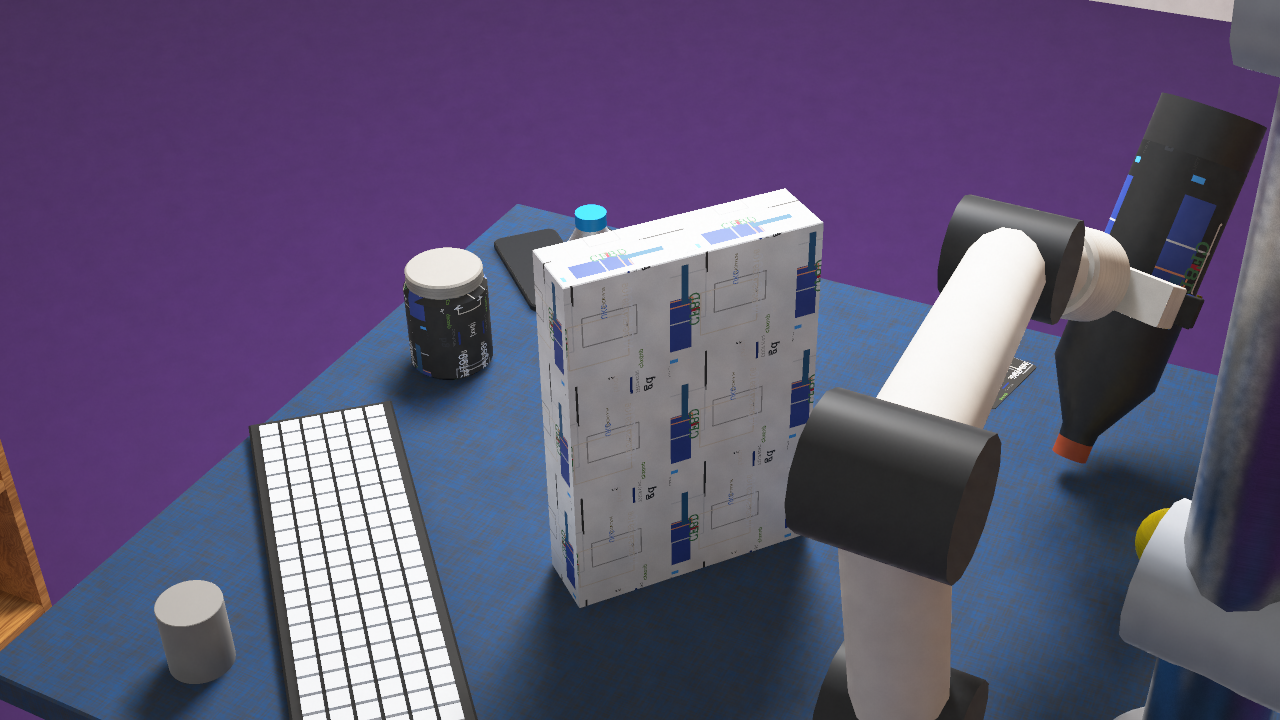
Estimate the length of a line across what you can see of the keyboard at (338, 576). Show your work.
Actual size ≈ 12.9 cm
Endpoints: (271, 588), (434, 560)
Size in pixels = sqrt((434 - 271)^2 + (588 - 560)^2) = 165 px
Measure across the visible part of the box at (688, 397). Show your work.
Actual size ≈ 21.3 cm
Endpoints: (542, 407), (813, 390)
Size in pixels = sqrt((813 - 542)^2 + (407 - 390)^2) = 272 px
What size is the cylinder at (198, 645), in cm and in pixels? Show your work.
Actual size ≈ 7.6 cm
Endpoints: (183, 582), (207, 681)
Size in pixels = sqrt((207 - 183)^2 + (681 - 582)^2) = 102 px
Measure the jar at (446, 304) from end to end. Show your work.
Actual size ≈ 12.4 cm
Endpoints: (442, 248), (453, 379)
Size in pixels = sqrt((453 - 442)^2 + (379 - 248)^2) = 131 px
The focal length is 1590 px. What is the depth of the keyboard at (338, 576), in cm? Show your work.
Depth = focal length * actual size / size in pixels = 1590 * 12.9 / 165 = 124.3 cm
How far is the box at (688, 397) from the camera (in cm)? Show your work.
Depth = focal length * actual size / size in pixels = 1590 * 21.3 / 272 = 124.5 cm
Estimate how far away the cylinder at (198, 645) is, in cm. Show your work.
Depth = focal length * actual size / size in pixels = 1590 * 7.6 / 102 = 118.5 cm
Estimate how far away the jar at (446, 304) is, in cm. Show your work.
Depth = focal length * actual size / size in pixels = 1590 * 12.4 / 131 = 150.5 cm
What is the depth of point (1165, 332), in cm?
130.2
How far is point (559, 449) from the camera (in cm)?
118.8
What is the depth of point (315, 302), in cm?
316.7
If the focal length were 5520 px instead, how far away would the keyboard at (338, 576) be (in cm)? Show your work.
Depth = focal length * actual size / size in pixels = 5520 * 12.9 / 165 = 431.6 cm
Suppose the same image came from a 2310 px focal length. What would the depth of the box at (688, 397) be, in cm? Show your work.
Depth = focal length * actual size / size in pixels = 2310 * 21.3 / 272 = 180.9 cm
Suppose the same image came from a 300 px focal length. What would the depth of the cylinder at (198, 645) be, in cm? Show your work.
Depth = focal length * actual size / size in pixels = 300 * 7.6 / 102 = 22.4 cm
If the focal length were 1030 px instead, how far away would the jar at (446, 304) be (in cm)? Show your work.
Depth = focal length * actual size / size in pixels = 1030 * 12.4 / 131 = 97.5 cm
